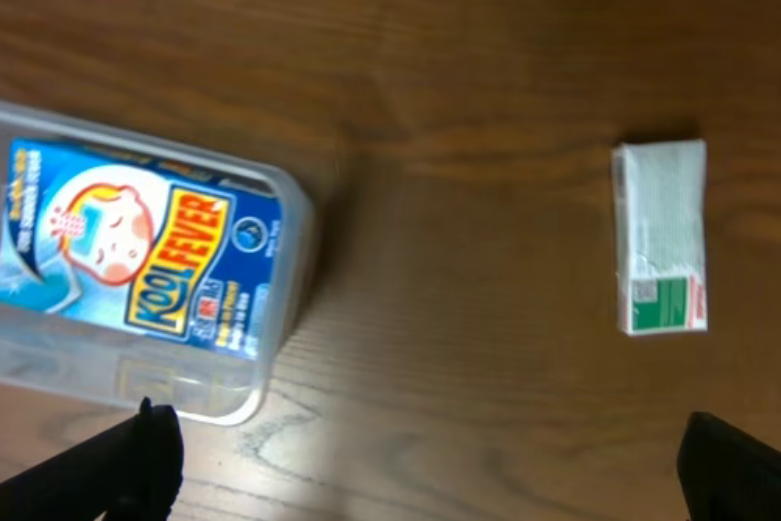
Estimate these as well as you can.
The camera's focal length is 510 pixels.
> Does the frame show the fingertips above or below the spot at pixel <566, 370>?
Below
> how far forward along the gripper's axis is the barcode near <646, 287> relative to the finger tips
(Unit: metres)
~0.213 m
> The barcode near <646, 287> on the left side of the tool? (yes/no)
No
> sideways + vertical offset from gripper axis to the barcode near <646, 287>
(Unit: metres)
0.136 m to the right, 0.075 m down
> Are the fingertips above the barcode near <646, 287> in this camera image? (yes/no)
No
